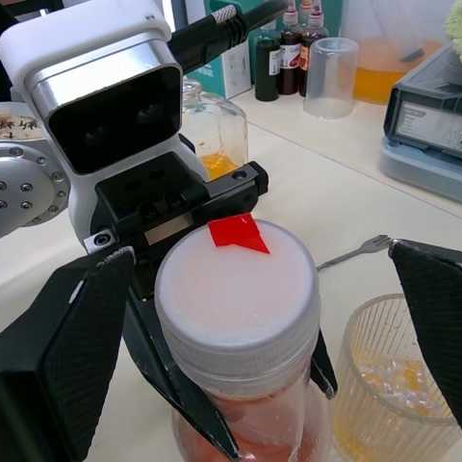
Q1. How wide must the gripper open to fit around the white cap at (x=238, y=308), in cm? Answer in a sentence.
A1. The white cap at (x=238, y=308) measures 3.7 cm across.

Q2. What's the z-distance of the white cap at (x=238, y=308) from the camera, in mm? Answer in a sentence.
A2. Along the camera's viewing axis, the white cap at (x=238, y=308) is 85 mm out.

